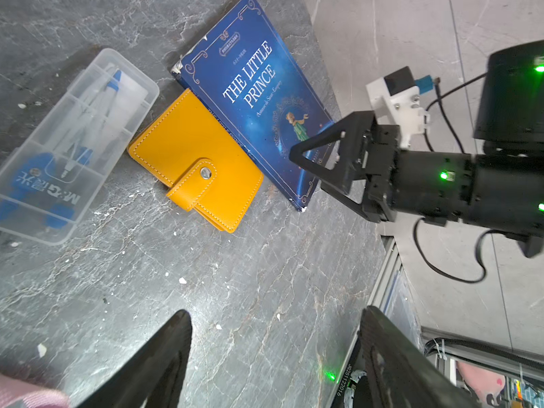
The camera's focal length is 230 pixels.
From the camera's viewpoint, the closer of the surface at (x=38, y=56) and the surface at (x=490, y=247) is the surface at (x=38, y=56).
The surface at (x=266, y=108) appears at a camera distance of twenty-seven centimetres.
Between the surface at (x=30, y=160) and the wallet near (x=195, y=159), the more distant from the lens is the wallet near (x=195, y=159).
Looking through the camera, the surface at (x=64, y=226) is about fifteen centimetres away.
